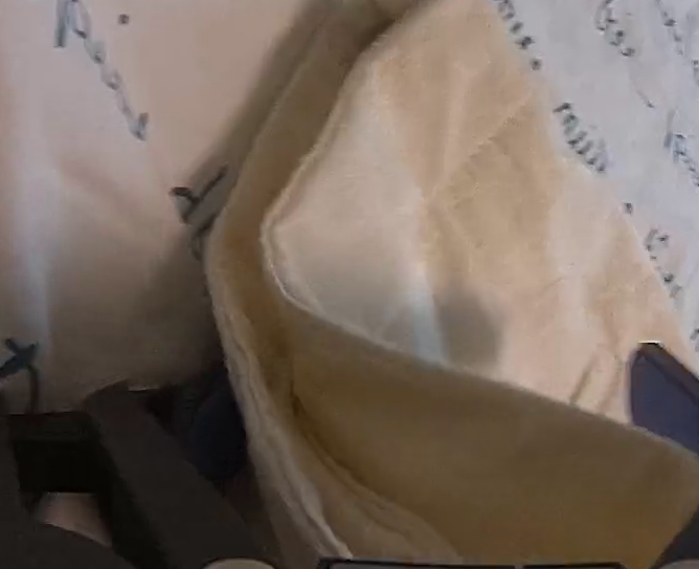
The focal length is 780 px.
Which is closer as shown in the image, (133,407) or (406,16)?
(133,407)

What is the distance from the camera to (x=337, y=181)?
139mm

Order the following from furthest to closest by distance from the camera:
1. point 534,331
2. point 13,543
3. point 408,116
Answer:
point 534,331 > point 408,116 > point 13,543

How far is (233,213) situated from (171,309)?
2.0cm

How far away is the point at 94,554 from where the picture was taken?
2.72 inches

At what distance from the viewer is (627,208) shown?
0.259 meters

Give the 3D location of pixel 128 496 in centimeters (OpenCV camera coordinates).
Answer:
(-2.5, 2.3, 8.1)

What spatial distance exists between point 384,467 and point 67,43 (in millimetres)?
85

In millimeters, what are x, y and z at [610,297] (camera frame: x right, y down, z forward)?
(74, 5, 215)

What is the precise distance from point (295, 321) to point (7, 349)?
0.046 meters

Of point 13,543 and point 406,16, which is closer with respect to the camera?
point 13,543

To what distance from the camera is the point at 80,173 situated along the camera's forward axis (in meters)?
0.121

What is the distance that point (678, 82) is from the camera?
0.313 meters

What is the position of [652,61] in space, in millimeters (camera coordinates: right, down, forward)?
(124, -91, 296)

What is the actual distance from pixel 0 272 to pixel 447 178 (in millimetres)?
93

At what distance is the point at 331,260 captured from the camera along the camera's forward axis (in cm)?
13.7

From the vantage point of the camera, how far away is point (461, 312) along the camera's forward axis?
0.164 meters

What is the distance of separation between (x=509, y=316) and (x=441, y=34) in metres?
0.065

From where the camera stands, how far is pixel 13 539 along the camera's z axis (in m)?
0.070

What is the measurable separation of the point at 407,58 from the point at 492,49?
0.085 ft

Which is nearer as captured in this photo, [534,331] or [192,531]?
[192,531]

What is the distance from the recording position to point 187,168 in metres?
0.138

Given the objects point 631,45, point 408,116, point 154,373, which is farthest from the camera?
point 631,45
